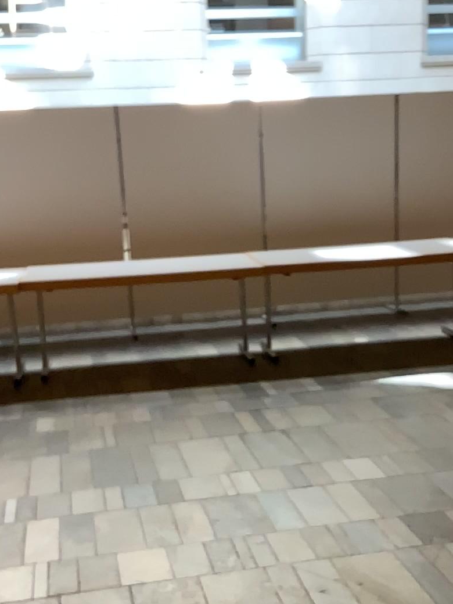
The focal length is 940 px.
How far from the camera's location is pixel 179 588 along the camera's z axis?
332 cm

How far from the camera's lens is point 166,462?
15.4 feet

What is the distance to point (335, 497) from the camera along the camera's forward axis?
4.11 meters

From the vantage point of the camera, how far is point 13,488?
175 inches

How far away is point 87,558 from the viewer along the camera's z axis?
363 centimetres

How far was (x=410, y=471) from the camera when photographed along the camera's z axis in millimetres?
4369
